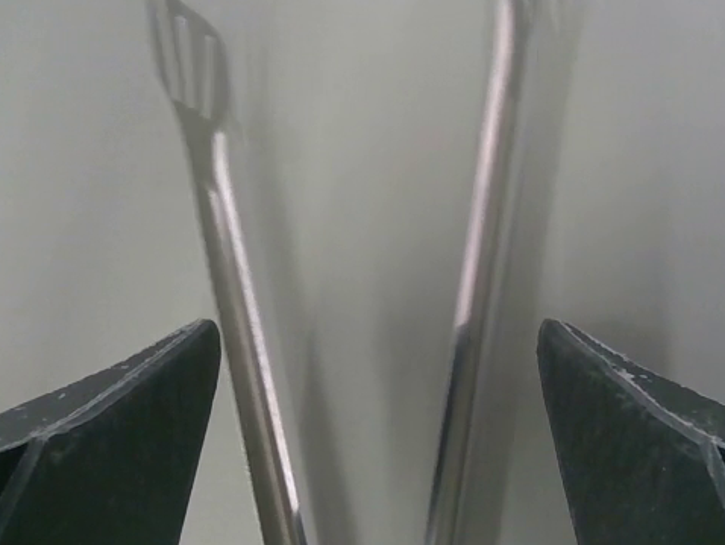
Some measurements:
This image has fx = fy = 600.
The spot at pixel (510,307): less than 7.5 cm from camera?
A. No B. Yes
Answer:
A. No
dist the spot at pixel (304,348) to the spot at pixel (510,307)?
A. 14 cm B. 7 cm
Answer:
B. 7 cm
How far does the spot at pixel (79,272) lie from the point of view of this shot?
A. 12 cm B. 25 cm
Answer:
B. 25 cm
Camera distance of the spot at pixel (574,469)?
A. 12 cm B. 101 cm C. 50 cm D. 25 cm
Answer:
A. 12 cm
Say whether the spot at pixel (43,75) sits closer to the lens than the spot at pixel (387,313) does.
A. Yes B. No
Answer:
B. No
Report the depth value at the spot at pixel (715,431).
A. 2 cm B. 8 cm C. 3 cm D. 5 cm
Answer:
B. 8 cm
What's the depth of the spot at pixel (304,348) in this frame?
A. 33 cm B. 19 cm
Answer:
B. 19 cm
